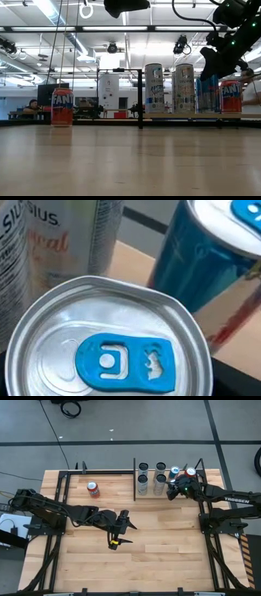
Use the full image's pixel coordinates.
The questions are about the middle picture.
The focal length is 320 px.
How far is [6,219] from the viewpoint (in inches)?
3.53

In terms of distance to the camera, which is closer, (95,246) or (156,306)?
(156,306)

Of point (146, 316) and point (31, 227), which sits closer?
point (146, 316)

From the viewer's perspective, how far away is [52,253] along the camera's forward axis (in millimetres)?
176

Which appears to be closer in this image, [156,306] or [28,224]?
[156,306]

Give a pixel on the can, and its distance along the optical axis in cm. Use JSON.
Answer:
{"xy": [107, 376], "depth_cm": 8.1}

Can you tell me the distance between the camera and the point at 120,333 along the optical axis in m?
0.089

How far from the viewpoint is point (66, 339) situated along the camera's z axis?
0.085 meters

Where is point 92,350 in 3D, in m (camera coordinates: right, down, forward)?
(-0.010, 0.014, 0.083)

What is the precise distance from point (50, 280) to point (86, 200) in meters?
0.066

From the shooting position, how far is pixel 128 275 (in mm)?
279

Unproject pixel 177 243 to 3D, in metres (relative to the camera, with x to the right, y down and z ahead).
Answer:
(0.018, -0.022, 0.134)

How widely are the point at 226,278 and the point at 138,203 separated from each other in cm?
161.4

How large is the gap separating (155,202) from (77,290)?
168.6cm

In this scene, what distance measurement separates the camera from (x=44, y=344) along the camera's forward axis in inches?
3.27

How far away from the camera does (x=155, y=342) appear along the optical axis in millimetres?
88

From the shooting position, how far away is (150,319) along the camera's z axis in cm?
9.3

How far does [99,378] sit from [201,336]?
3.0 centimetres
